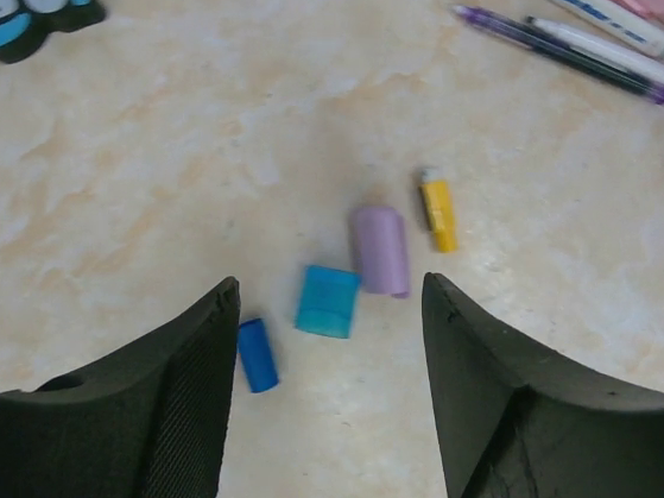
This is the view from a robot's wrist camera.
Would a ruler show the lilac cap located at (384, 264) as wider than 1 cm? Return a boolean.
true
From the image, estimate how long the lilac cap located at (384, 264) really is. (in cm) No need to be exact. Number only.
4
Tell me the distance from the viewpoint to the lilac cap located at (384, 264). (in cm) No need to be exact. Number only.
23
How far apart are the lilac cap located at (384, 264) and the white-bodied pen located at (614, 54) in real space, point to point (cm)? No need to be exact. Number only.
16
